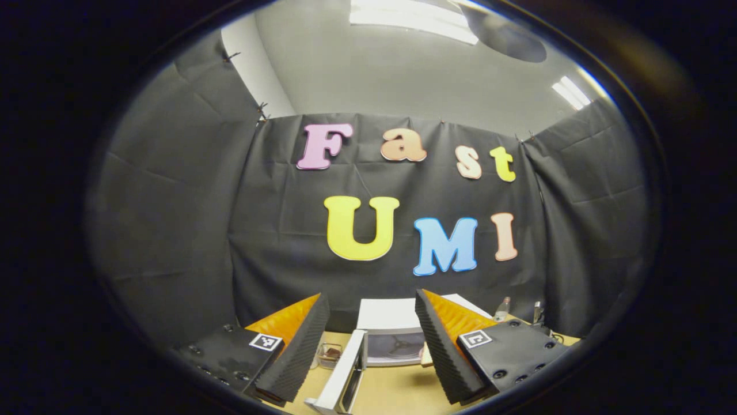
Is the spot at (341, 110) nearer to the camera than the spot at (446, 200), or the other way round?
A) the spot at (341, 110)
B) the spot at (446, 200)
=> B
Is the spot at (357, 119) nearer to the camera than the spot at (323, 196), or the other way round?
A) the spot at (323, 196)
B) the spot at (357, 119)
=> A
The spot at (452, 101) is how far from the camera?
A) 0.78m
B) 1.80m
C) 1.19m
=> B
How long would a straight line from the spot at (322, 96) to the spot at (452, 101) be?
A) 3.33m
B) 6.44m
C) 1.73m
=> C
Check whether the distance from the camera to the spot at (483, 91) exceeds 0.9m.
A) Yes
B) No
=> A
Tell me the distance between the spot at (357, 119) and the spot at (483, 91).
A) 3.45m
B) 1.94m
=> B
